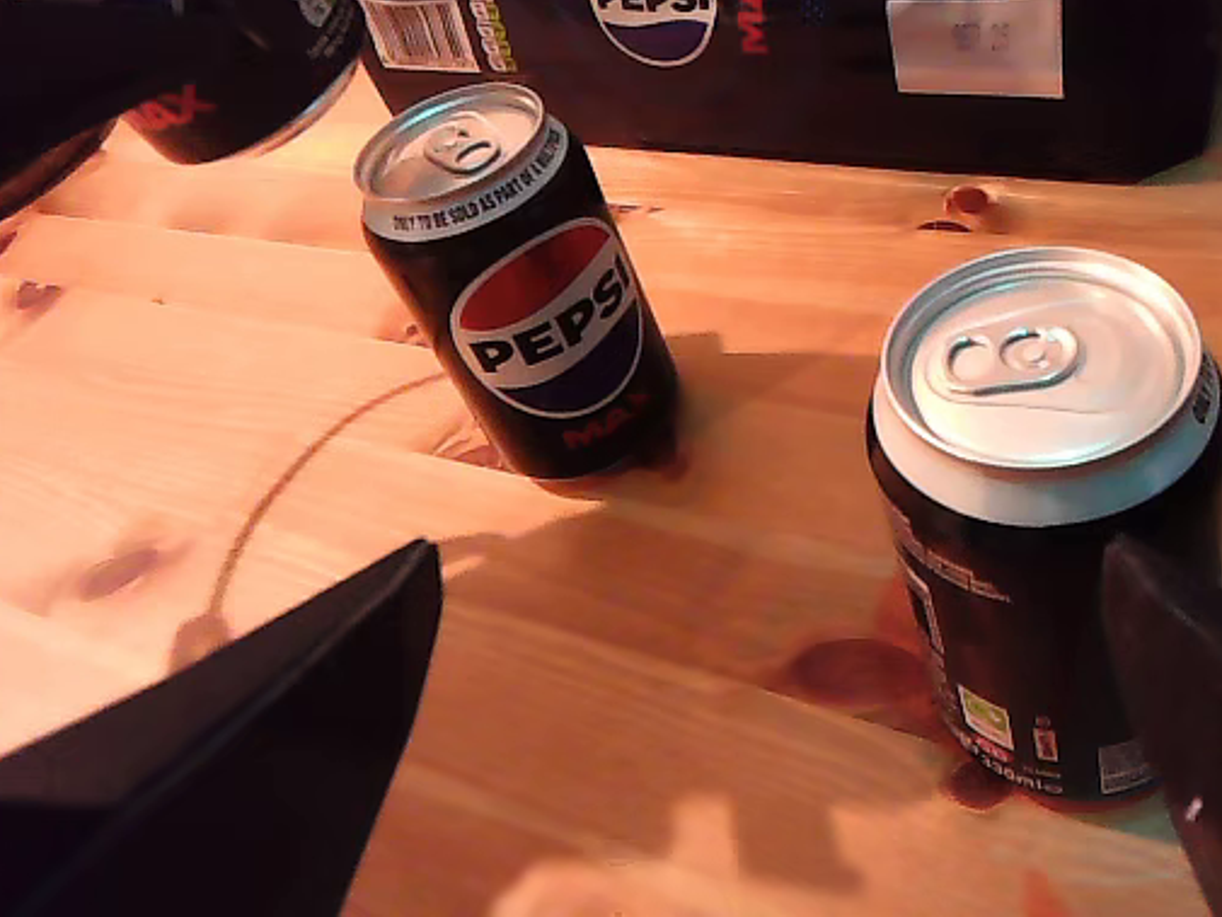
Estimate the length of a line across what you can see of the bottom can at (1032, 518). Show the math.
Physical span ~ 5.7 cm
Edges: (888, 504), (1218, 538)
Apparent span = sqrt((1218 - 888)**2 + (538 - 504)**2) = 332 px
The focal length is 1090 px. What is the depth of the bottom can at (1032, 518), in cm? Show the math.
Depth = focal length * physical span / apparent span = 1090 * 5.7 / 332 = 18.7 cm
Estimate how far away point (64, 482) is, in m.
0.41
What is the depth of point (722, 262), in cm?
41.5
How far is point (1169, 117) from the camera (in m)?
0.38
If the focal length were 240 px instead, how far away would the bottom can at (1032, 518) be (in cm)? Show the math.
Depth = focal length * physical span / apparent span = 240 * 5.7 / 332 = 4.1 cm
